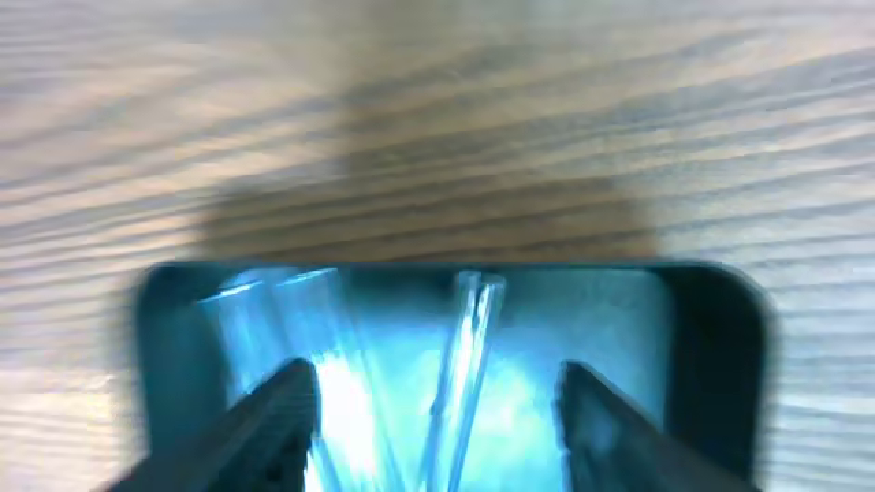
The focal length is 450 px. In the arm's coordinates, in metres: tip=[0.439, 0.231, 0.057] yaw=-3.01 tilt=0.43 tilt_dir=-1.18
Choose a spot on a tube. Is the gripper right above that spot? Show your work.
Tube: pixel (462, 340)
Spot straight below the gripper: (459, 319)
Gap right in the image ≈ 0.002 m
Gap up in the image ≈ -0.008 m
Image right, in the arm's axes = (cos(yaw), sin(yaw)) = (cos(-3.01), sin(-3.01)) = (-0.991, -0.131)
Image up, in the arm's axes = (-sin(yaw), cos(yaw)) = (0.131, -0.991)
Move = gap right × image right + gap up × image up = 0.002 × (-0.991, -0.131) + (-0.008) × (0.131, -0.991) = (-0.003, 0.008) m
Target = tip + move = (0.439, 0.231) + (-0.003, 0.008) = (0.436, 0.239) m
Distance to move = √((-0.003)² + 0.008²) = 0.009 m
Lined up (within 0.02 m)? 0.009 < 0.02, so yes
